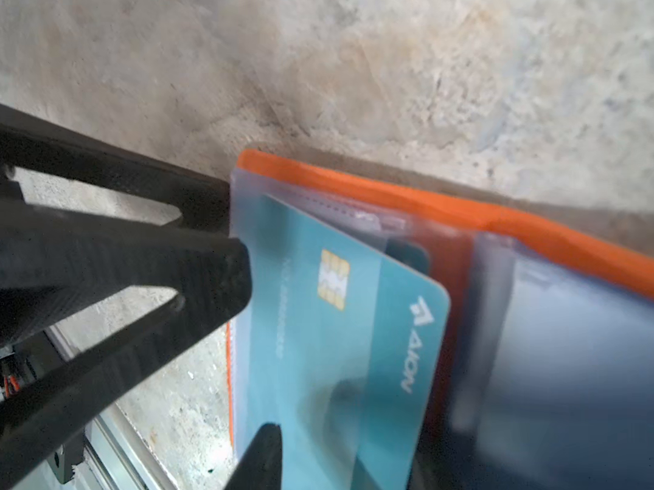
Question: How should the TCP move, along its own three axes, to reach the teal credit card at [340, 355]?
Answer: right by 0.1 inches / up by 0.9 inches / forward by 0.2 inches

